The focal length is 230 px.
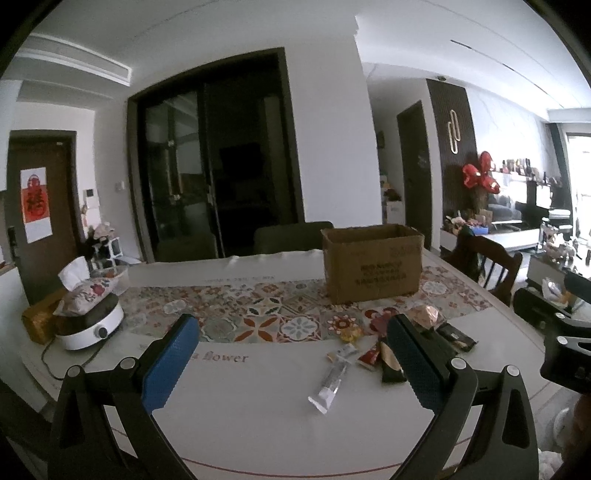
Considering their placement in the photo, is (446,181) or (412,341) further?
(446,181)

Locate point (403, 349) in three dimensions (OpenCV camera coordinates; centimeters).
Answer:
(4.9, 4.4, 8.5)

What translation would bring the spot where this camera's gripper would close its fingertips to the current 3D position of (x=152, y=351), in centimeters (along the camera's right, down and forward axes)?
(-5.7, 0.6, -5.8)

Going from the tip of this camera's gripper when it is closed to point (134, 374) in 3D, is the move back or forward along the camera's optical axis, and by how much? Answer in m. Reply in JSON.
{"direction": "back", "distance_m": 0.072}

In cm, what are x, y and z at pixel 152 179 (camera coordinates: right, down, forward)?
(-129.5, -65.8, 173.5)

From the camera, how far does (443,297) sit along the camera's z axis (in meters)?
0.46

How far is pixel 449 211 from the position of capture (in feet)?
7.50

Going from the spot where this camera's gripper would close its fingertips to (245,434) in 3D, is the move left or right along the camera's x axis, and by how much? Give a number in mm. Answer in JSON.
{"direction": "left", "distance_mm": 61}

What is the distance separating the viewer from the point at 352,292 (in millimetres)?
506

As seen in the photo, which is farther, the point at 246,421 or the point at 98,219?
the point at 98,219

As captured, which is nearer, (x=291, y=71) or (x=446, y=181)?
(x=291, y=71)

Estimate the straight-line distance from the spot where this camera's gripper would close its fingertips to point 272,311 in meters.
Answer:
0.41

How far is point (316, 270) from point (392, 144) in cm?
379.1

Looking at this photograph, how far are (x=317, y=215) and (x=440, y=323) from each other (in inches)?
53.43

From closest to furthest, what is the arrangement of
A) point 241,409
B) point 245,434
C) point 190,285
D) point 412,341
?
point 412,341
point 245,434
point 241,409
point 190,285

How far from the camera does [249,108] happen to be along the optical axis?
1580mm

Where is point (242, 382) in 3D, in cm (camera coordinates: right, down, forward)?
(-8.0, 21.1, 31.4)

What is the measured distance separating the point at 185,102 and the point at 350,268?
2.00m

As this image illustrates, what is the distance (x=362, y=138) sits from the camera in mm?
1478

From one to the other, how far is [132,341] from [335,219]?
150.6 cm

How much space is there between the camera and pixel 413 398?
0.769ft

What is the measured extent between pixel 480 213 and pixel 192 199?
3.19 meters

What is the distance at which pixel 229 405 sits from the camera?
0.27m

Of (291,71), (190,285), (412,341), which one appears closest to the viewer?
(412,341)

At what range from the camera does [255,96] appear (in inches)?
60.86

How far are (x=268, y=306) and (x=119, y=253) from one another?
2061 millimetres

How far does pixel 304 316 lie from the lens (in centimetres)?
49.0
